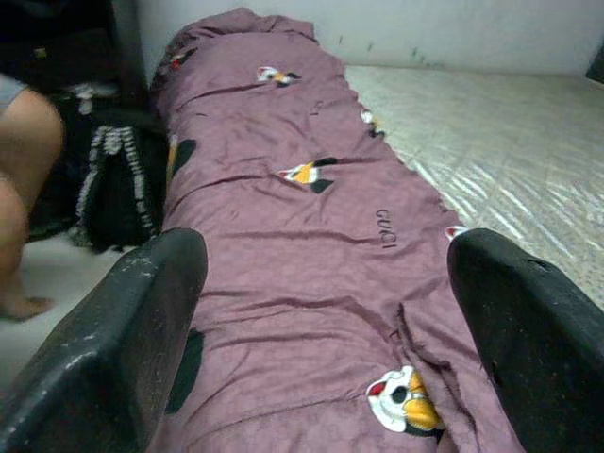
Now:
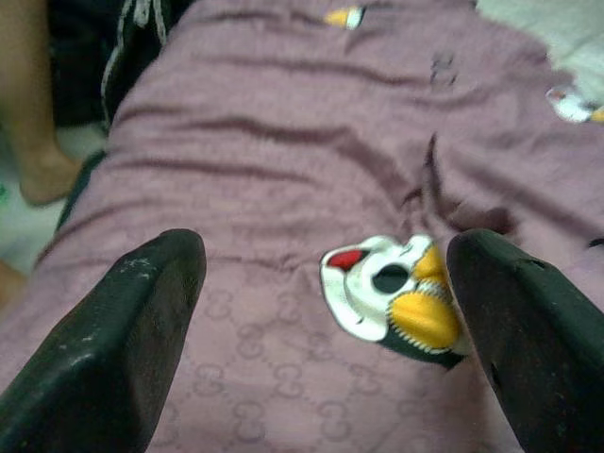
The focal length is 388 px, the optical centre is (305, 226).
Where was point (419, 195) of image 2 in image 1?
[397, 333]
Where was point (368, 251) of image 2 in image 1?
[385, 382]
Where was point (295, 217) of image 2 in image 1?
[342, 365]
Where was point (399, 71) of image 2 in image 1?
[360, 230]
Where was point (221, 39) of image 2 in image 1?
[232, 210]
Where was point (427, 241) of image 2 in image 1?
[411, 369]
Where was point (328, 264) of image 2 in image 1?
[370, 394]
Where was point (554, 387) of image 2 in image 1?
on the gripper
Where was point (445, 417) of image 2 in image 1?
out of view
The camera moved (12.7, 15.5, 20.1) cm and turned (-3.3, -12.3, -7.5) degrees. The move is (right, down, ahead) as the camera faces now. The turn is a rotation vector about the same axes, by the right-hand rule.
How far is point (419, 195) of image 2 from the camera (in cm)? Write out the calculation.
Same point in image 1: (397, 333)
Lens distortion: small
With the camera's turn undone = (397, 333) rotated by (3.3, 12.3, 7.5) degrees = (474, 334)
Shift in y = 334 - 195 = 139 px
Pixels from centre = 334 - 226 = 108 px
Depth = (focal length * move down - pixels from centre * move ahead) / shift = (388 * 15.5 - 108 * 20.1) / 139 = (6014 - 2170.8) / 139 = 3843.2 / 139 = 27.6 cm
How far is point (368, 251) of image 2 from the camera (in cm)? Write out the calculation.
Same point in image 1: (385, 382)
Lens distortion: small
With the camera's turn undone = (385, 382) rotated by (3.3, 12.3, 7.5) degrees = (453, 381)
Shift in y = 381 - 251 = 130 px
Pixels from centre = 381 - 226 = 155 px
Depth = (focal length * move down - pixels from centre * move ahead) / shift = (388 * 15.5 - 155 * 20.1) / 130 = (6014 - 3115.5) / 130 = 2898.5 / 130 = 22.3 cm
